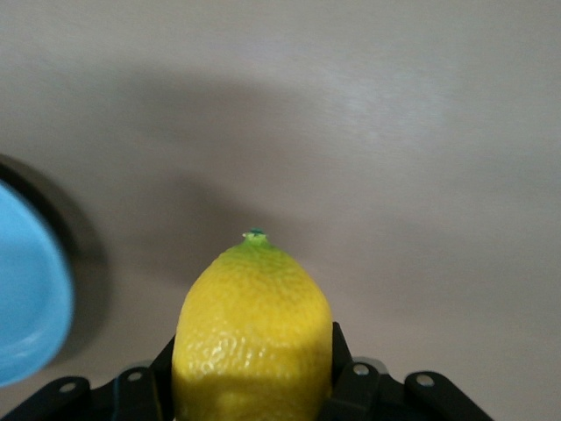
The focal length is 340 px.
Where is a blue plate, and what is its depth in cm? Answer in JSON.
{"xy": [36, 278], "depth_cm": 25.7}
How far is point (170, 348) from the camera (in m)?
0.130
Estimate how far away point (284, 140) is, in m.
0.237
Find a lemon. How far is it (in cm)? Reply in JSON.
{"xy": [252, 357], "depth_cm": 9.8}
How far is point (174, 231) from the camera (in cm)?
25.7
